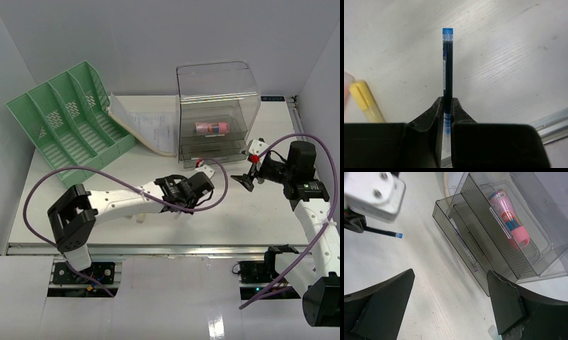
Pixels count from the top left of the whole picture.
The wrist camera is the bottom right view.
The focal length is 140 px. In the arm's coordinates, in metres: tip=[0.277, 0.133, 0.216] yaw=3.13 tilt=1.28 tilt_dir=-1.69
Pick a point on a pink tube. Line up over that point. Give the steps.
Pink tube: pixel (508, 221)
Going straight down, the gripper lands at: (424, 293)
Error right in the image ≈ 0.137 m
Error up in the image ≈ 0.136 m
Image right, in the arm's axes = (cos(yaw), sin(yaw)) = (cos(3.13), sin(3.13)) = (-1.000, 0.012)
Image up, in the arm's axes = (-sin(yaw), cos(yaw)) = (-0.012, -1.000)
Move = error right · image right + error up · image up = 0.137 · (-1.000, 0.012) + 0.136 · (-0.012, -1.000) = (-0.139, -0.134) m
New position = tip + move = (0.277, 0.133) + (-0.139, -0.134) = (0.138, -0.001) m
Distance to move = √((-0.139)² + (-0.134)²) = 0.193 m
Lined up before the move (within 0.02 m)? 0.193 ≥ 0.02, so no
